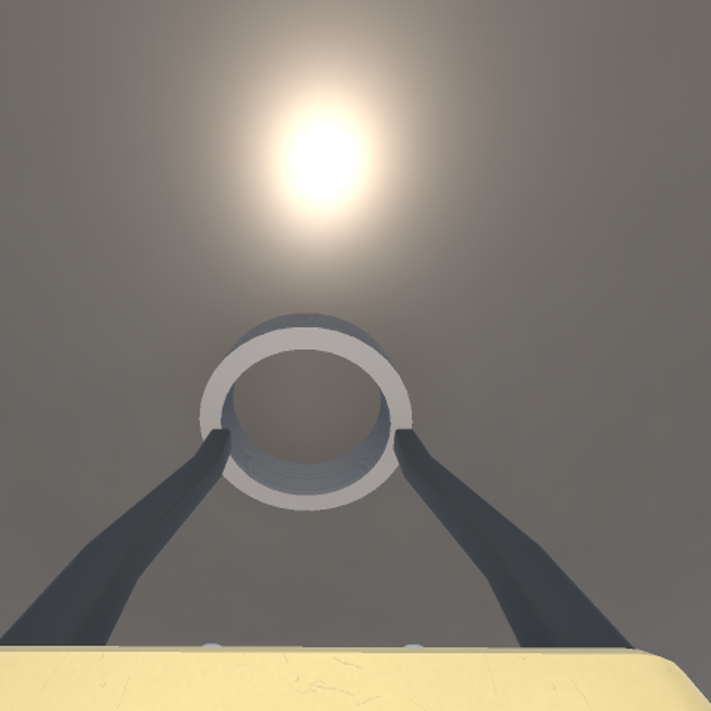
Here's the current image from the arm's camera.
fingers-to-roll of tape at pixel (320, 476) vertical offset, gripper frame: Down: 1.3 in
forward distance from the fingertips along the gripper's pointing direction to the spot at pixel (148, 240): 1.1 in
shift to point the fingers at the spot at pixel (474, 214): Right: 2.7 in / up: 3.7 in
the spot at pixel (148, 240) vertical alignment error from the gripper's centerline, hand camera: Up: 3.2 in
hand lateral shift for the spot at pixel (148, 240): Left: 2.8 in
